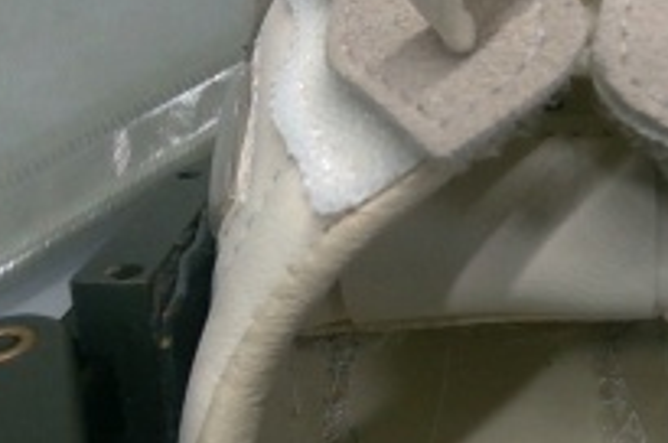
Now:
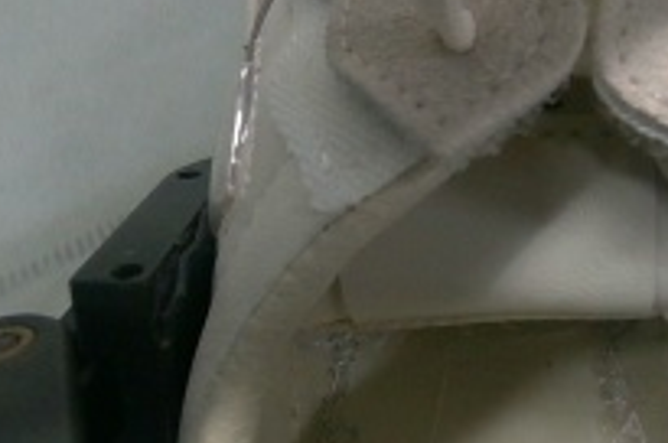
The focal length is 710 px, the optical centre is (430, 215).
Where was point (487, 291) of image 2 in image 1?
moved
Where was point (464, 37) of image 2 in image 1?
moved
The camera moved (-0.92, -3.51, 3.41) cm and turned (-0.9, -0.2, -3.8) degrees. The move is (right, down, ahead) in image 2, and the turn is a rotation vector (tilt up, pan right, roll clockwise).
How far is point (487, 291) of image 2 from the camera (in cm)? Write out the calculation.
Match in image 1: it moved, so can't triangulate
Estimated depth ≈ 7.0 cm
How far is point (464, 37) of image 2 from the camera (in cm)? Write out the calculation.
Match in image 1: it moved, so can't triangulate
Estimated depth ≈ 6.4 cm
